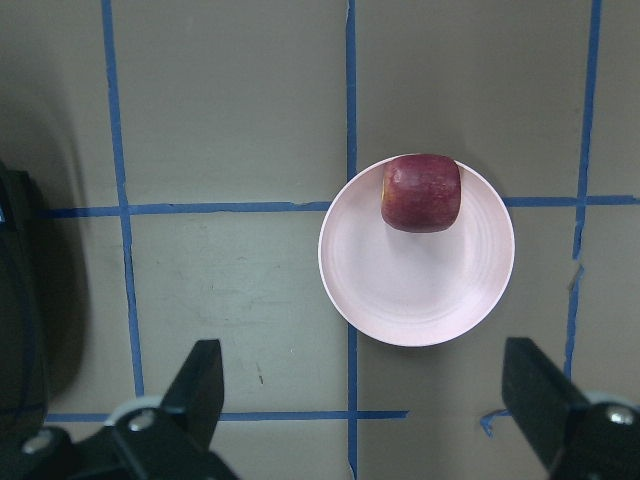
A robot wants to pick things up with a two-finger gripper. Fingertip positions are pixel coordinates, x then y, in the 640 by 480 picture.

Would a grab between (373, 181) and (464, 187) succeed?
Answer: Yes

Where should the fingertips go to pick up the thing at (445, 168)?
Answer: [[370, 192], [465, 194]]

